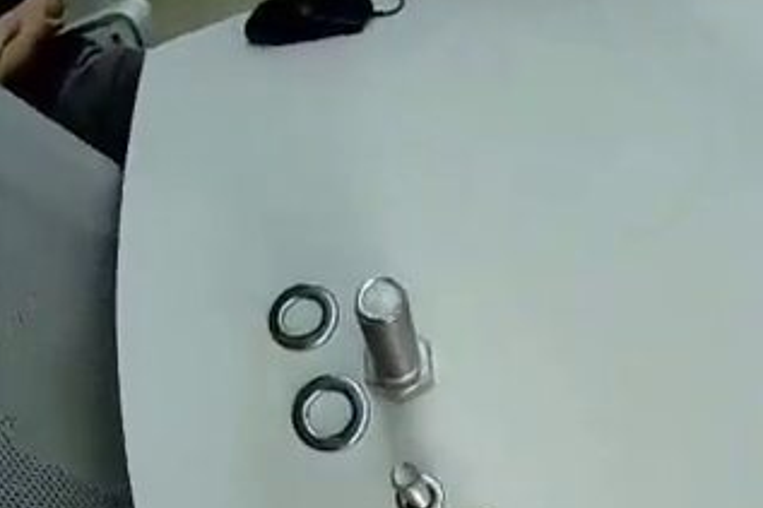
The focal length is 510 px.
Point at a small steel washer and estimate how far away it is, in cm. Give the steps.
Location: (328, 386)
Edges: (330, 376), (330, 451)
Span in pixels = 451 − 376 = 75 px
Real span ≈ 3.5 cm
Distance from the camera = focal length × real span / span in pixels = 510 × 3.5 / 75 = 23.8 cm
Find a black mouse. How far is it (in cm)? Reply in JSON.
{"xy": [306, 13], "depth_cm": 35.0}
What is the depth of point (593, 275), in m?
0.261
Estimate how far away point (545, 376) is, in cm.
23.6
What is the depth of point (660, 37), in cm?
37.6
